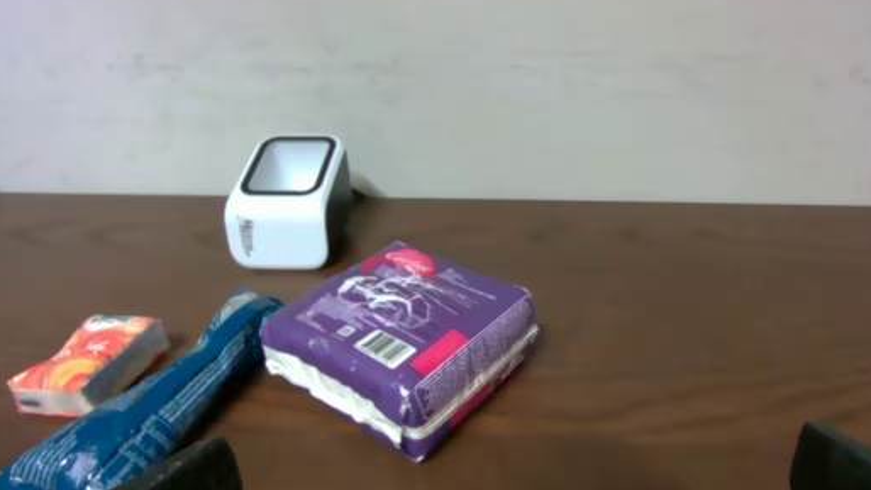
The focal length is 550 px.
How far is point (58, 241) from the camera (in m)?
0.535
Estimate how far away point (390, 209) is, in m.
0.589
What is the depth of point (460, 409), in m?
0.309
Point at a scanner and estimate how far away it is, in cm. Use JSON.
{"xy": [285, 202], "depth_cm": 44.8}
